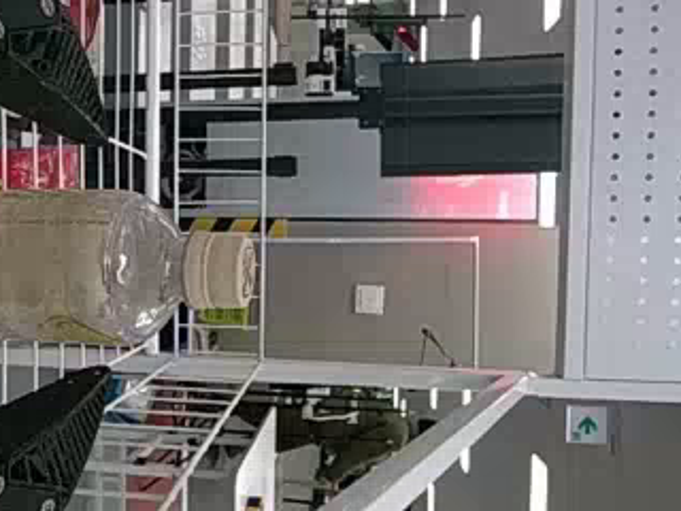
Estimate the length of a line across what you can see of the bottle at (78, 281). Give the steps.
Physical span ≈ 5.8 cm
Endpoints: (77, 340), (82, 189)
Span in the image = √((82 - 77)² + (340 - 189)²) = 151 px
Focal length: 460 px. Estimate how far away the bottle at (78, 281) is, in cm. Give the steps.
Depth = focal length · physical span / span in the image = 460 · 5.8 / 151 = 17.7 cm
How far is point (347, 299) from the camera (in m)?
2.024
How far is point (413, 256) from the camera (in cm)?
198.5
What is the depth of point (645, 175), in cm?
35.3
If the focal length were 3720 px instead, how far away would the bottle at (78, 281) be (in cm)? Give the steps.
Depth = focal length · physical span / span in the image = 3720 · 5.8 / 151 = 142.9 cm
